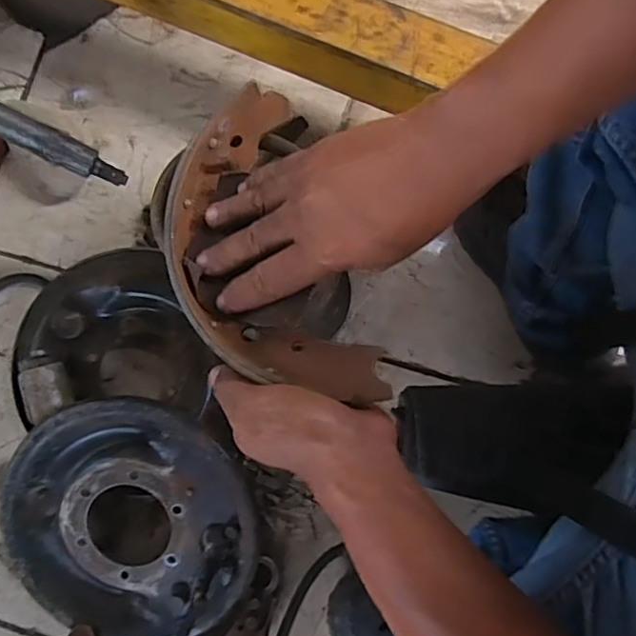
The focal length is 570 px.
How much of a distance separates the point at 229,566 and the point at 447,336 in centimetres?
35.8

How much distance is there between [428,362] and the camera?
0.677m

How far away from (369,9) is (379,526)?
0.508m

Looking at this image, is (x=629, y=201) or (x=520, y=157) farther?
(x=629, y=201)

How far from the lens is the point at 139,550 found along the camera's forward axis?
0.635 metres

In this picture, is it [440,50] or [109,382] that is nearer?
[440,50]

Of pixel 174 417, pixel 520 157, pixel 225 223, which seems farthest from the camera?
pixel 174 417

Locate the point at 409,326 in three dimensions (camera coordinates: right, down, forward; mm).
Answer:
(111, 10, 686)

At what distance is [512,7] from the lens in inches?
29.99

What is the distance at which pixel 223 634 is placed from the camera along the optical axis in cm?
60.7

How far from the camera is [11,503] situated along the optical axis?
603mm

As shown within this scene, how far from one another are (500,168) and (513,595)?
20.4cm

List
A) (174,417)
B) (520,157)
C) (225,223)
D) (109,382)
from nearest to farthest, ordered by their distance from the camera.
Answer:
(520,157) → (225,223) → (174,417) → (109,382)

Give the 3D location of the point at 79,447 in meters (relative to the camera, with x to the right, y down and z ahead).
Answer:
(-0.253, 0.137, 0.604)

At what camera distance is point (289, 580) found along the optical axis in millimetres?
636

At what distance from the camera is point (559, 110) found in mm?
271

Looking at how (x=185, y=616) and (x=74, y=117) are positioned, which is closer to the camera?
(x=185, y=616)

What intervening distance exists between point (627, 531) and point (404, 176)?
0.248m

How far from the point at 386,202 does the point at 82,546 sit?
526mm

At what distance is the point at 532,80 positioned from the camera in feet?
0.876

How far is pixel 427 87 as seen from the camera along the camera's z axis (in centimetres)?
56.2

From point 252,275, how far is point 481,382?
429mm

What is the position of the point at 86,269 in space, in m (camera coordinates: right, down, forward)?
(-0.261, -0.054, 0.651)
